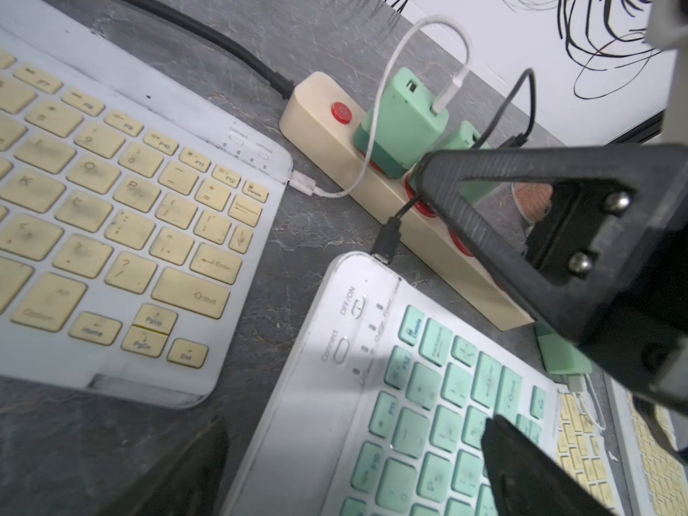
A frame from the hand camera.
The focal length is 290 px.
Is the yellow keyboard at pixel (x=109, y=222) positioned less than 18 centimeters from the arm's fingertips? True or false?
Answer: true
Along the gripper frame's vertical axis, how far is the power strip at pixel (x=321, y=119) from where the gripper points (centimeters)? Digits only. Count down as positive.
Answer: -8.0
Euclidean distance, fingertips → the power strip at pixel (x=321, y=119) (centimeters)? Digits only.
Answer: 16.5
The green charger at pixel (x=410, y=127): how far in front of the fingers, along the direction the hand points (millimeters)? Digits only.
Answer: 118
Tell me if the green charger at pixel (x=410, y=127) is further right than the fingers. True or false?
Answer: true
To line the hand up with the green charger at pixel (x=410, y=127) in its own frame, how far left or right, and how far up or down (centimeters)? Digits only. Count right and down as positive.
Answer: (3.0, -7.7)
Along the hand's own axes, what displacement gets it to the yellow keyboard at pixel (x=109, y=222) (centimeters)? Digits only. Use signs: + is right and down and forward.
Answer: (-10.8, -4.5, 5.6)
